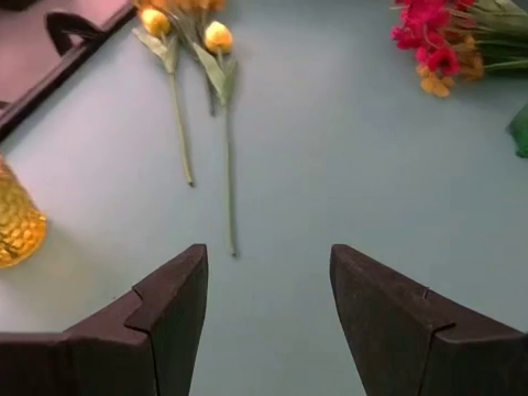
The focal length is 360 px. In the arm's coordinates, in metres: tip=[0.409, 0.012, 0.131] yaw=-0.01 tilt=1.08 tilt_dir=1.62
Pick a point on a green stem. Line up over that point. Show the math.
Green stem: pixel (171, 75)
Where the gripper would land: (287, 385)
Offset right in the image ≈ -0.109 m
Offset up in the image ≈ 0.343 m
Image right, in the arm's axes = (cos(yaw), sin(yaw)) = (cos(-0.01), sin(-0.01)) = (1.000, -0.010)
Image up, in the arm's axes = (-sin(yaw), cos(yaw)) = (0.010, 1.000)
Move = offset right × image right + offset up × image up = -0.109 × (1.000, -0.010) + 0.343 × (0.010, 1.000) = (-0.106, 0.344) m
New position = tip + move = (0.409, 0.012) + (-0.106, 0.344) = (0.303, 0.356) m
Length of the move = √((-0.106)² + 0.344²) = 0.360 m
Lined up to begin with (within 0.02 m)? 0.360 ≥ 0.02, so no
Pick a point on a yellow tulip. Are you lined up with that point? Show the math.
Yellow tulip: pixel (218, 34)
Where the gripper would land: (287, 385)
Offset right in the image ≈ -0.049 m
Offset up in the image ≈ 0.388 m
Image right, in the arm's axes = (cos(yaw), sin(yaw)) = (cos(-0.01), sin(-0.01)) = (1.000, -0.010)
Image up, in the arm's axes = (-sin(yaw), cos(yaw)) = (0.010, 1.000)
Move = offset right × image right + offset up × image up = -0.049 × (1.000, -0.010) + 0.388 × (0.010, 1.000) = (-0.045, 0.388) m
New position = tip + move = (0.409, 0.012) + (-0.045, 0.388) = (0.364, 0.400) m
Length of the move = √((-0.045)² + 0.388²) = 0.391 m
Lined up (within 0.02 m)? 0.391 ≥ 0.02, so no
